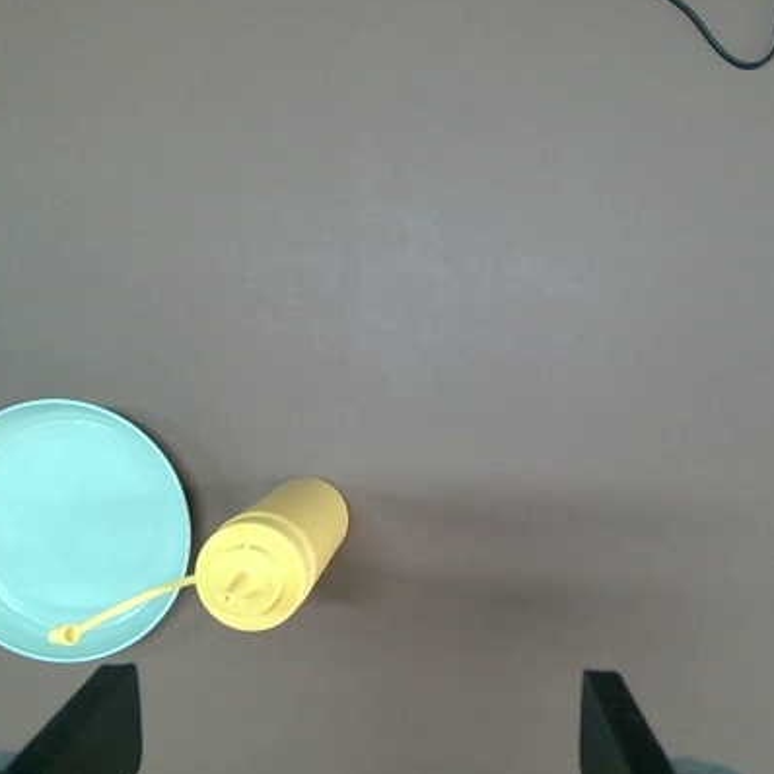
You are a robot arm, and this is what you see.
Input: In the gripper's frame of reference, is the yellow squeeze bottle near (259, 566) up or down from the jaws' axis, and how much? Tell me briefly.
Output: The gripper should go 48 mm down.
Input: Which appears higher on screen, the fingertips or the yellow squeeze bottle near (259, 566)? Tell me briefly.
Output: In the frame, the yellow squeeze bottle near (259, 566) appears higher than the fingertips.
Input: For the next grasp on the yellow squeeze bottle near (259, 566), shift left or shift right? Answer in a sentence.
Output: From the hand's current position, the yellow squeeze bottle near (259, 566) is to the left.
